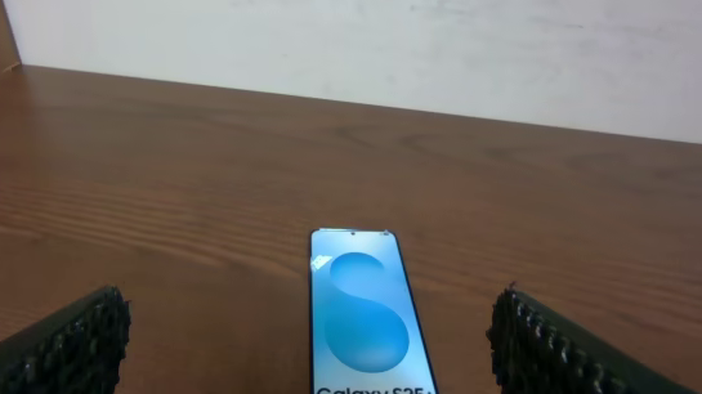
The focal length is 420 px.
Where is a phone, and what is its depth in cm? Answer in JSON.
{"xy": [369, 353], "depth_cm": 26.6}
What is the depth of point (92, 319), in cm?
8.1
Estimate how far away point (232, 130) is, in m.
0.523
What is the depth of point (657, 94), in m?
0.563
